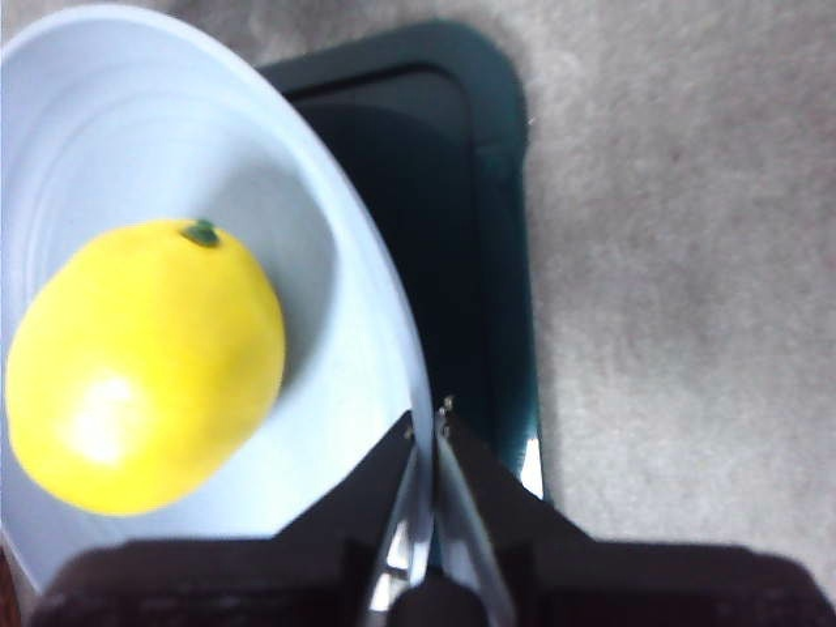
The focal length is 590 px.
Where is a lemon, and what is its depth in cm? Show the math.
Position in the image: (146, 365)
Edge pixels: (53, 277), (230, 454)
Apparent size = √((230 − 53)² + (454 − 277)²) = 250 px
Actual size ≈ 5.8 cm
Distance = focal length × actual size ÷ apparent size = 590 × 5.8 ÷ 250 = 13.7 cm
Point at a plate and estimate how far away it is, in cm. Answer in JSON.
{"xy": [137, 123], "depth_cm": 16.4}
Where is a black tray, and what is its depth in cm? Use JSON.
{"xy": [416, 107], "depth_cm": 16.3}
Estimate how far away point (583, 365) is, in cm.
15.5
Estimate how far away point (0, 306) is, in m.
0.199
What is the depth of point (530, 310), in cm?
15.3
